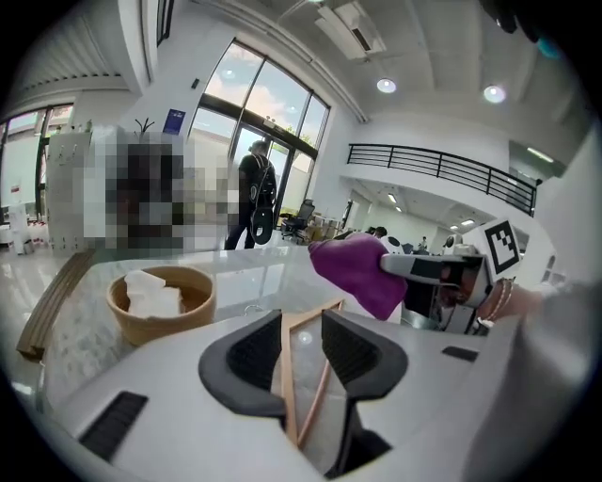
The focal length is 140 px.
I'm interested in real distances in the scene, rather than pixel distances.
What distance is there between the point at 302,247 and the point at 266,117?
368.8 centimetres

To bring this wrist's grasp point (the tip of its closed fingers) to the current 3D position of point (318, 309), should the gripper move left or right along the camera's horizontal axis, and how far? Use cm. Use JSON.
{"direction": "right", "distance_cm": 4.6}

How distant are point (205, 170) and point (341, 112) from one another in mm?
4745

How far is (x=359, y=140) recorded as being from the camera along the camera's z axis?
440.1cm

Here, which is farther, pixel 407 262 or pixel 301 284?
pixel 301 284

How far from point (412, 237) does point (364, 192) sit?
303.5 centimetres

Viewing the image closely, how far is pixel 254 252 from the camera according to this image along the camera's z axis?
0.653 m

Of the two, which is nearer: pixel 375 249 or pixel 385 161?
pixel 375 249

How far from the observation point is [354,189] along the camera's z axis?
5.937 m

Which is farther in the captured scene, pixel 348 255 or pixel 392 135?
pixel 392 135

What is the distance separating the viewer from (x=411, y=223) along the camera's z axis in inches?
215.48

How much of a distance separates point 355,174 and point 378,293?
17.358 feet

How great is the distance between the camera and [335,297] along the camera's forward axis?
0.488 metres

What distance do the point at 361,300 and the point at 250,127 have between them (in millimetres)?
3880

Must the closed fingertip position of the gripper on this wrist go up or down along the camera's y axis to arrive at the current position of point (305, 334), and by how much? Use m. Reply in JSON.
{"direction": "down", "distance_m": 0.170}

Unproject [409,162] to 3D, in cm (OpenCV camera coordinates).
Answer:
(328.6, -235.6, 331.3)

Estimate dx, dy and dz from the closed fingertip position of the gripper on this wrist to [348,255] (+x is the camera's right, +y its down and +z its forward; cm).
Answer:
(5.1, -3.6, 5.6)

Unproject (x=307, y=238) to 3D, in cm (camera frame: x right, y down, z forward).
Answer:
(20.2, -6.6, 386.6)

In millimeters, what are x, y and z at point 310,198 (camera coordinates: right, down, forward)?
(353, -1359, 4387)

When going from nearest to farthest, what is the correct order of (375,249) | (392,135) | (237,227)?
(375,249) → (237,227) → (392,135)

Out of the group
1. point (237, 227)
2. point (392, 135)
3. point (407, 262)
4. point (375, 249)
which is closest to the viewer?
point (407, 262)

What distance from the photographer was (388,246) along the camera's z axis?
1.588 metres

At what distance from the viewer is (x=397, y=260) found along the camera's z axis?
15.0cm

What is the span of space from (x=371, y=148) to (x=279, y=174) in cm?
335.5

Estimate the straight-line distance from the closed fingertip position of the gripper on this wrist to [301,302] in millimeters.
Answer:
333

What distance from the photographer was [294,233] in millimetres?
3823

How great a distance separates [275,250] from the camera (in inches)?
29.24
